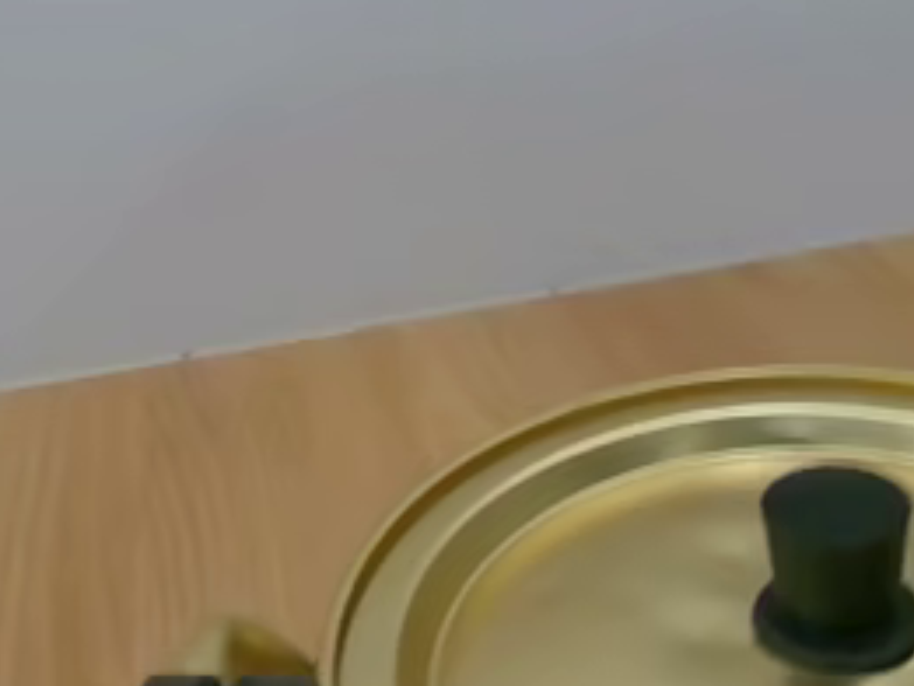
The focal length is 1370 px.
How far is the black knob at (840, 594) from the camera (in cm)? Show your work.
Actual size: about 3.2 cm
Edges: (840, 467), (840, 670)
Apparent size = 670 - 467 = 203 px
Distance = focal length * actual size / apparent size = 1370 * 3.2 / 203 = 21.6 cm
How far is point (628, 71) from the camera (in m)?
0.478
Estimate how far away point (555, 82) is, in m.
0.475
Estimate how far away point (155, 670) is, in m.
0.349
